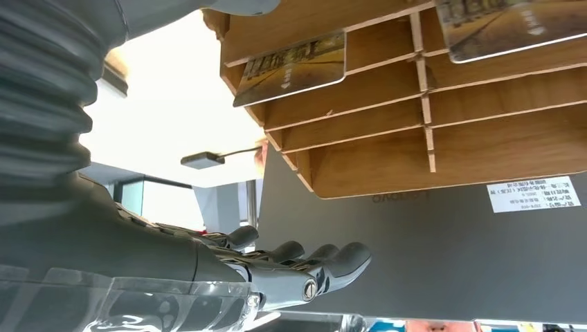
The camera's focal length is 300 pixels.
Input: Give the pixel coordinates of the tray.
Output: column 360, row 124
